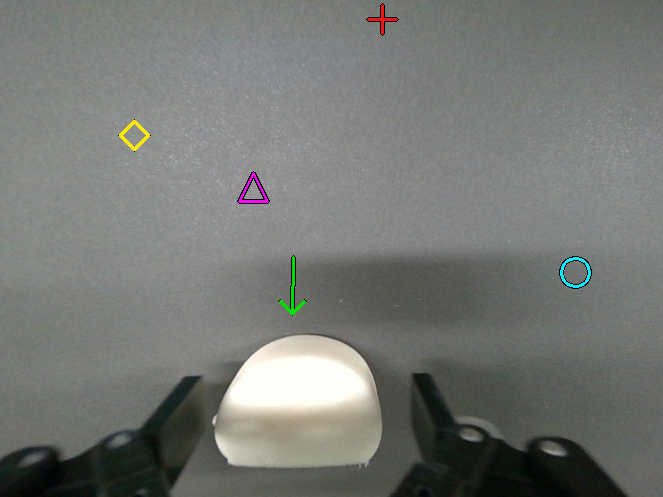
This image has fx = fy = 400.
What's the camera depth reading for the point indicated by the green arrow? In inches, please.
7.0 inches.

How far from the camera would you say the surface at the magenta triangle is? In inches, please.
6.8 inches.

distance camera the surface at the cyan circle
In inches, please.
7.0 inches.

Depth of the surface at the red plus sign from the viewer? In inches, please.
6.5 inches.

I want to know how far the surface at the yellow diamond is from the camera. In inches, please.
6.7 inches.

